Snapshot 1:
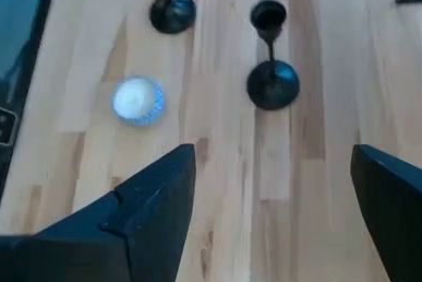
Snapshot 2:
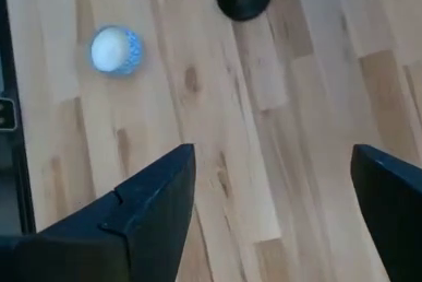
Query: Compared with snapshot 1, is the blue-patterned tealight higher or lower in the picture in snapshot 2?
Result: higher
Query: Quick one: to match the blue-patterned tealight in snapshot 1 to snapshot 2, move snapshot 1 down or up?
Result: up
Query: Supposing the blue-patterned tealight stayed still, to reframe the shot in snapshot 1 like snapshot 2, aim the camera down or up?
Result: down
